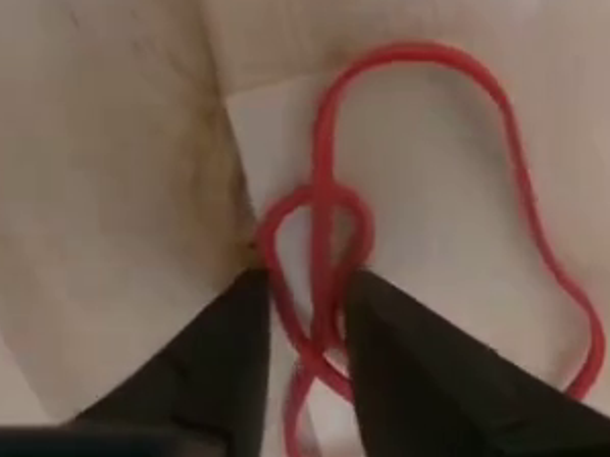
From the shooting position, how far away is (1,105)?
8.6 centimetres

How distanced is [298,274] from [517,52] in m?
0.05

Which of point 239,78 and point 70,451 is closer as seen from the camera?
point 70,451

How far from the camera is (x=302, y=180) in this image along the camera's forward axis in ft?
0.32

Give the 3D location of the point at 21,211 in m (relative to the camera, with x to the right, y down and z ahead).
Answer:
(-0.042, -0.003, 0.094)

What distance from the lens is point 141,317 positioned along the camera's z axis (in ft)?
0.35

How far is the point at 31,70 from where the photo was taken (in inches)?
3.34

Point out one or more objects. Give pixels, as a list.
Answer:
- twisted red rubber band (427, 251)

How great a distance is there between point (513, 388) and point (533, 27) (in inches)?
1.99

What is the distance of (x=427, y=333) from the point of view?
0.08m

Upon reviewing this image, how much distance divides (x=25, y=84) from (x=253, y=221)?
38mm

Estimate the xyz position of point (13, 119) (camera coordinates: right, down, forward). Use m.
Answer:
(-0.040, -0.015, 0.088)

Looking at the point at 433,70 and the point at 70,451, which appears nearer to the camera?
the point at 70,451

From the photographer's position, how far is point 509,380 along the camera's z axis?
7.1 cm

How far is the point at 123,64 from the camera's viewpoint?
0.09 m

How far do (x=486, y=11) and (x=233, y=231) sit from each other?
0.158ft

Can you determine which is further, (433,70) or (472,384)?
(433,70)

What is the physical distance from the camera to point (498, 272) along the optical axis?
112mm
